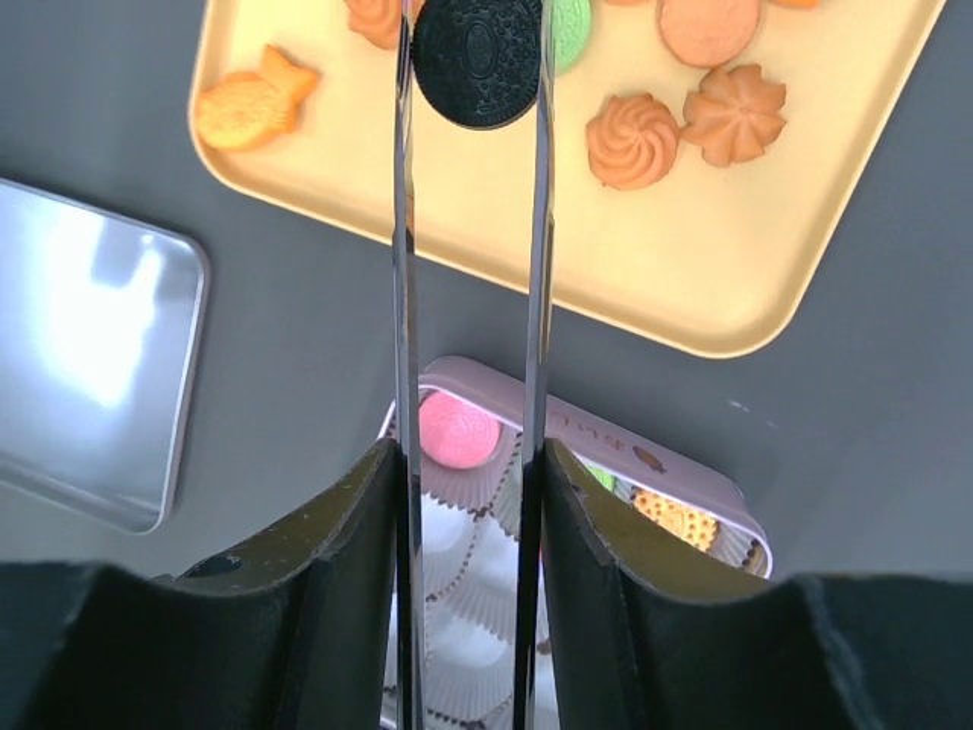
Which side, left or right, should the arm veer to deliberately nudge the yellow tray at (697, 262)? right
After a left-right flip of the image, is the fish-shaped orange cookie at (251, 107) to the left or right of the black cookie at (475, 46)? right
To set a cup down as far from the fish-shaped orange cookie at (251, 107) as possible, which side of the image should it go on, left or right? right
